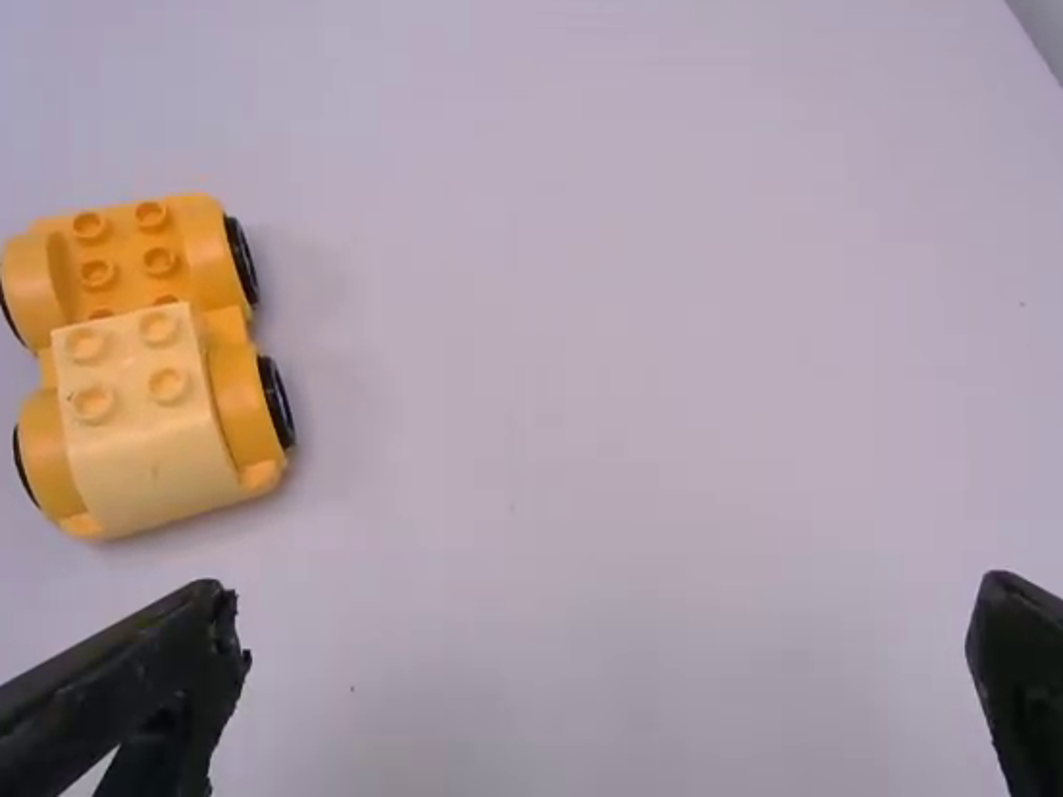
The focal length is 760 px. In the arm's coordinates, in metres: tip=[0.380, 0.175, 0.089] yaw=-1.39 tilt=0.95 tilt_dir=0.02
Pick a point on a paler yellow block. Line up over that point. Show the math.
Paler yellow block: at (158, 422)
Spot straight below the gripper: (509, 680)
Offset right in the picture ≈ -0.089 m
Offset up in the picture ≈ 0.052 m
Picture right, in the arm's axes = (cos(yaw), sin(yaw)) = (cos(-1.39), sin(-1.39)) = (0.180, -0.984)
Picture up, in the arm's axes = (-sin(yaw), cos(yaw)) = (0.984, 0.180)
Move = offset right · picture right + offset up · picture up = -0.089 · (0.180, -0.984) + 0.052 · (0.984, 0.180) = (0.035, 0.097) m
Goal = tip + move = (0.380, 0.175) + (0.035, 0.097) = (0.415, 0.272) m
Distance to move = √(0.035² + 0.097²) = 0.103 m
Lined up to begin with (within 0.02 m)? 0.103 ≥ 0.02, so no
